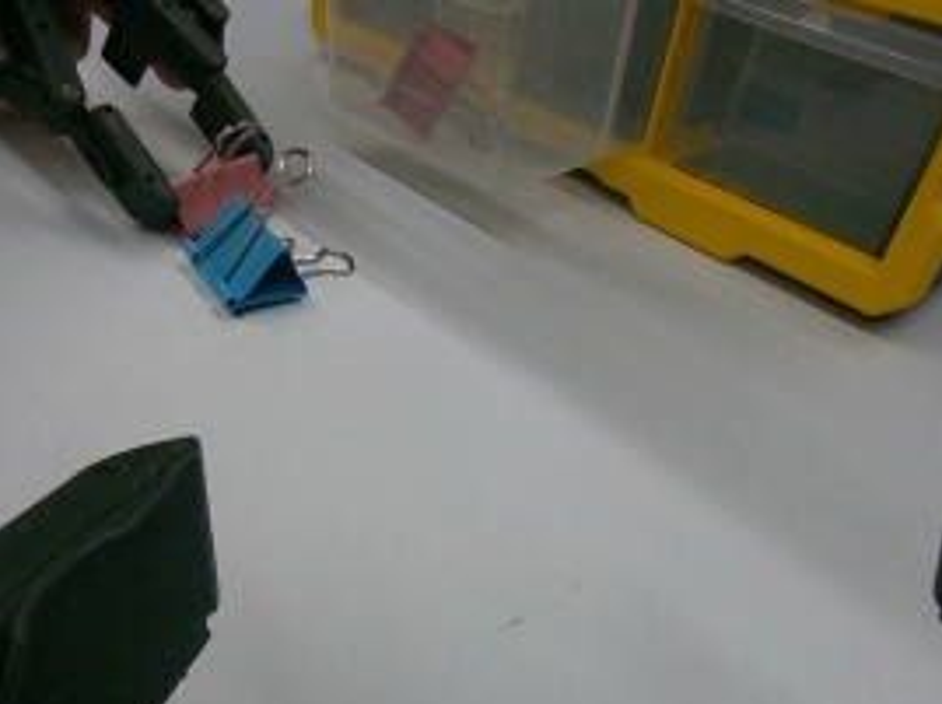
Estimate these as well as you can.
Packing a shelf left to right in the order shown in the photo, does the pink clip at (435, 61) go in before or after the small blue binder clip at (239, 253)?
After
From this camera angle, which side of the small blue binder clip at (239, 253) should you avoid searching to find the pink clip at (435, 61): left or right?
Left
To tow the yellow organizer at (824, 106) toward the nearer side edge of the picture, do you pull it right?
Yes
To slide the yellow organizer at (824, 106) to the horizontal centre of the photo, which way should it move, right or left?
Left
